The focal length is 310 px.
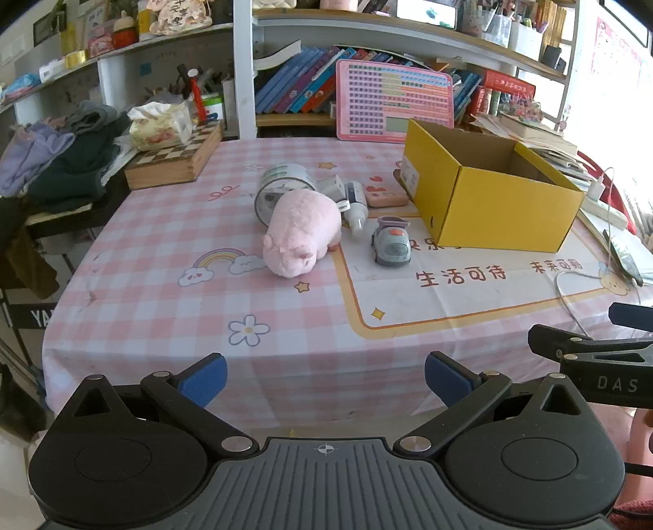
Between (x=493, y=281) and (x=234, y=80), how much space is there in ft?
2.165

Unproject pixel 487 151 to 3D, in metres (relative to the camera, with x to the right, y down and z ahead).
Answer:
(0.309, -0.250, 0.486)

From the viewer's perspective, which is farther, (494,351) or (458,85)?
(458,85)

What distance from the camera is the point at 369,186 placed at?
496 millimetres

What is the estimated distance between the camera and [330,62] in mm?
620

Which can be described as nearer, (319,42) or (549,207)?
(549,207)

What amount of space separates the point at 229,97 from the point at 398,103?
1.410 feet

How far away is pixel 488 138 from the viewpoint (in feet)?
1.536

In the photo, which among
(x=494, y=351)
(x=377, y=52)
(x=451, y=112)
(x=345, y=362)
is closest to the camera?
(x=345, y=362)

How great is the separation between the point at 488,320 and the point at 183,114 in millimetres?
639

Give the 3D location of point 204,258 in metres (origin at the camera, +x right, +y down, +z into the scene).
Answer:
(-0.148, -0.028, 0.348)

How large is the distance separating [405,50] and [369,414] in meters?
0.962

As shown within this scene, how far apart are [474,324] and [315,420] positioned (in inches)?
8.31

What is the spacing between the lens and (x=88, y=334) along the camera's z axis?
0.831 feet

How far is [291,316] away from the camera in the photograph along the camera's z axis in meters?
0.293

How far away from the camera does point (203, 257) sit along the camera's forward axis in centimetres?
34.9

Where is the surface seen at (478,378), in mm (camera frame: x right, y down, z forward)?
(52, 34, 91)

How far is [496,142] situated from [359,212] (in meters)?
0.346

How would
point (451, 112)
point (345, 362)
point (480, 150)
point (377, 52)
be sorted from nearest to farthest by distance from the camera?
point (345, 362) → point (480, 150) → point (377, 52) → point (451, 112)

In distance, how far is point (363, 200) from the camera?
1.328 ft

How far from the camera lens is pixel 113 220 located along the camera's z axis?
40.8 cm

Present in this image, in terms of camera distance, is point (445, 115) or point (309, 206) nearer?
point (309, 206)

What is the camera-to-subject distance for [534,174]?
433 mm
